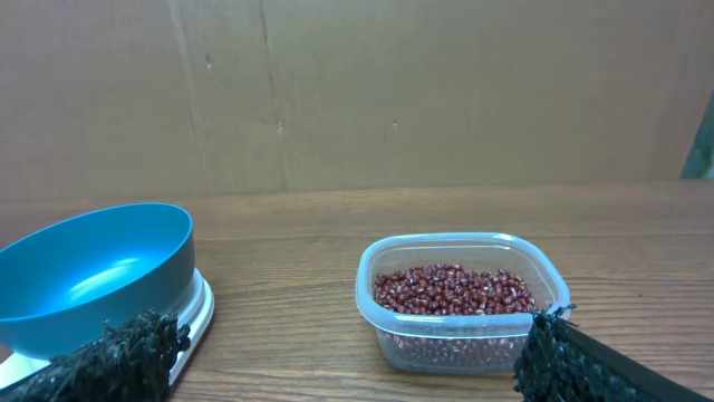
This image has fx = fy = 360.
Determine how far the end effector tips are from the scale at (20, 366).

Something like 0.358 m.

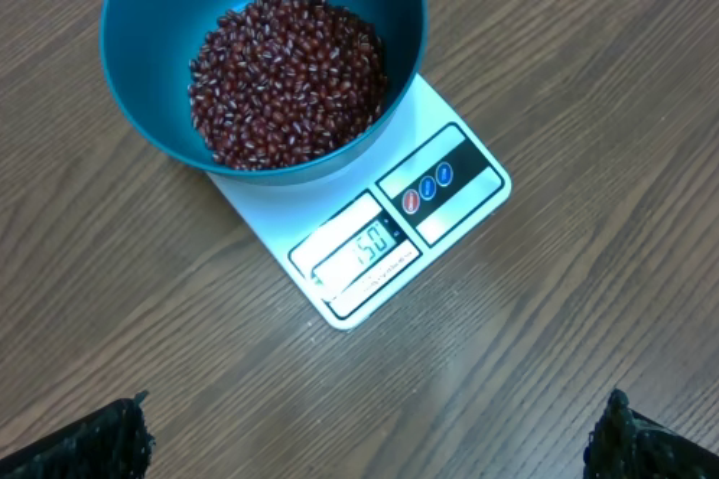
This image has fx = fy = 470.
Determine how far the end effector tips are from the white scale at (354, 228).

Something like 0.212 m.

